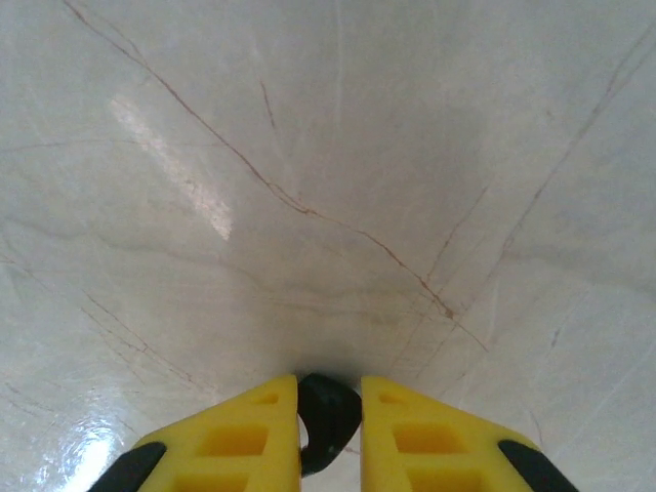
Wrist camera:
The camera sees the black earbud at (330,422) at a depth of 9 centimetres.
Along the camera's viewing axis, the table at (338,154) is 6 centimetres out.
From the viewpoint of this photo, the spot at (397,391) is 8 centimetres away.
